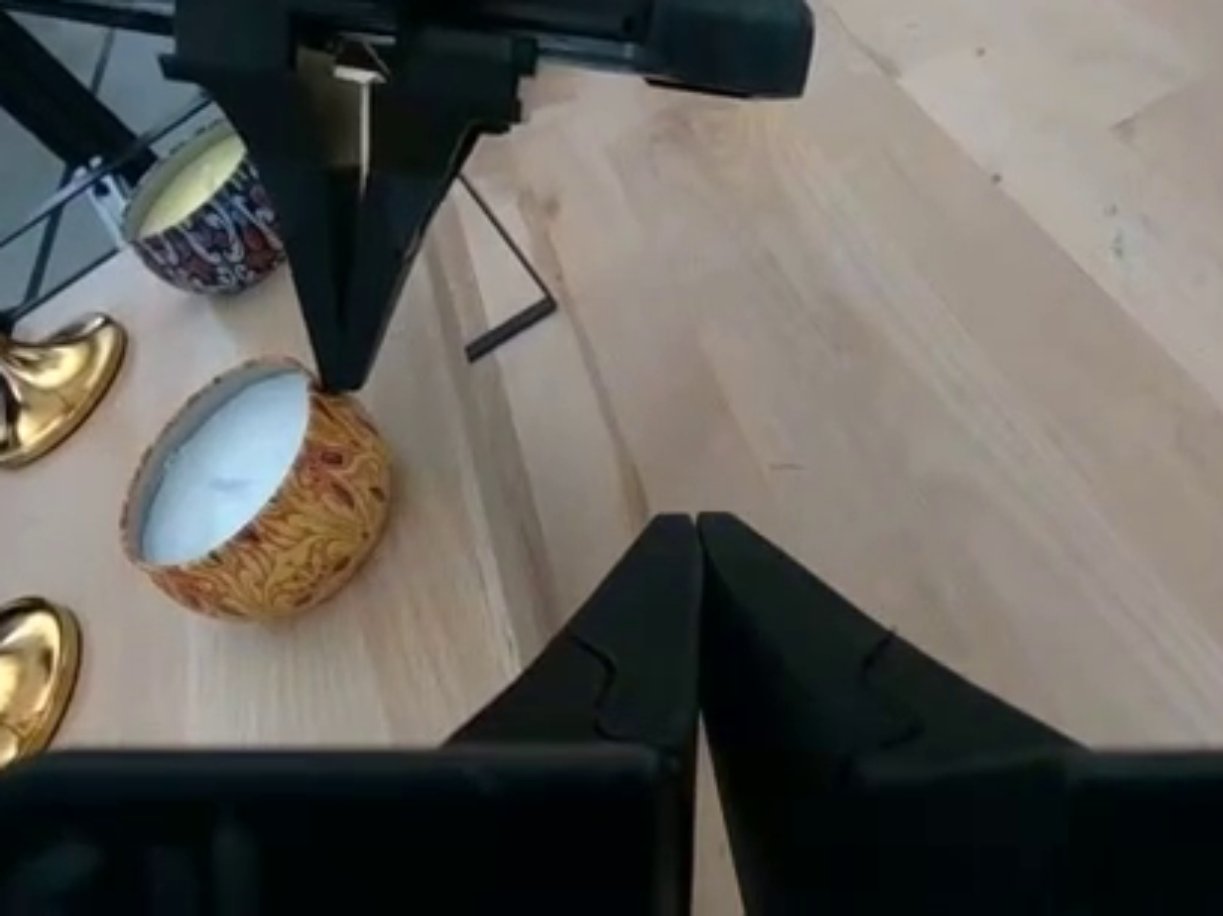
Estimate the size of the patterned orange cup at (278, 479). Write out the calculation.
Physical size ≈ 5.8 cm
Edges: (167, 591), (355, 404)
Apparent size = √((355 − 167)² + (591 − 404)²) = 265 px
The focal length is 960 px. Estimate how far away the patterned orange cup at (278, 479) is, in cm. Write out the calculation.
Distance = focal length × physical size ÷ apparent size = 960 × 5.8 ÷ 265 = 21.0 cm
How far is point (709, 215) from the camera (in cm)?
47.8
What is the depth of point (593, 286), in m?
0.488
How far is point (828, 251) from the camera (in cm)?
42.6
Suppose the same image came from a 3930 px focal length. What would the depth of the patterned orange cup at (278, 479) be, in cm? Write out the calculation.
Distance = focal length × physical size ÷ apparent size = 3930 × 5.8 ÷ 265 = 86.0 cm
